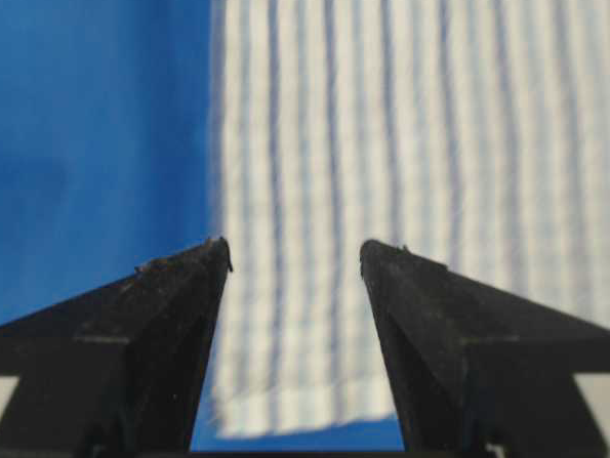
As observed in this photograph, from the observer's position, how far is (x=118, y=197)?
301mm

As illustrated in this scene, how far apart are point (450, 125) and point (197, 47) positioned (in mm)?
120

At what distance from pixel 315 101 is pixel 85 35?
114mm

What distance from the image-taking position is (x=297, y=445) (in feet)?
0.92

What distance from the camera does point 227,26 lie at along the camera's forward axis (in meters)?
0.30

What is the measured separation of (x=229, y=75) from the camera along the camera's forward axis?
30.3cm

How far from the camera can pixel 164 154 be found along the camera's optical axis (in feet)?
0.99

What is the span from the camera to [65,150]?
30.7 centimetres

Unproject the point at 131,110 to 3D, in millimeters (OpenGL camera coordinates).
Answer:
(-80, 55, -306)

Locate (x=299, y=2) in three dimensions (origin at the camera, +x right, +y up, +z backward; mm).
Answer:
(-2, 103, -302)

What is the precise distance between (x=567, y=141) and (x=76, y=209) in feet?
0.72

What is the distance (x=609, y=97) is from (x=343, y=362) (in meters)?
0.16

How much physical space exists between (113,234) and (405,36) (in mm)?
158

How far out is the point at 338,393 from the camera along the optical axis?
28.3cm

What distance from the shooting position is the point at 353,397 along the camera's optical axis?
0.927 ft

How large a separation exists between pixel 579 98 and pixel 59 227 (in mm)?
238

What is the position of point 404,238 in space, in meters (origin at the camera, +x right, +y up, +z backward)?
(0.043, -0.004, -0.289)

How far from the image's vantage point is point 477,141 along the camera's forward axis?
292 millimetres
